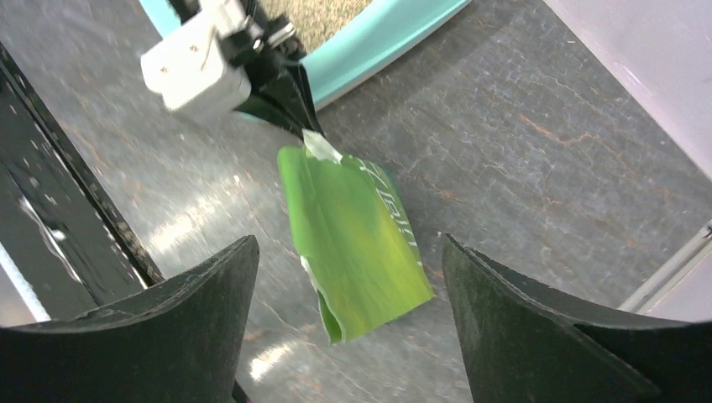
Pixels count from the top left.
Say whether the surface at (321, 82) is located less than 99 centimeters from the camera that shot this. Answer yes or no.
Yes
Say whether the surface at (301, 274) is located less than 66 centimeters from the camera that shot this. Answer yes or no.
Yes
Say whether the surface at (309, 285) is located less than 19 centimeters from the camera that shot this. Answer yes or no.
No
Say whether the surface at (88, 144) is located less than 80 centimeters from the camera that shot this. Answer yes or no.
Yes
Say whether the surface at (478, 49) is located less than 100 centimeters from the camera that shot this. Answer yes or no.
Yes
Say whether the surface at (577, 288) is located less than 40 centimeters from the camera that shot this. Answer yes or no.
No
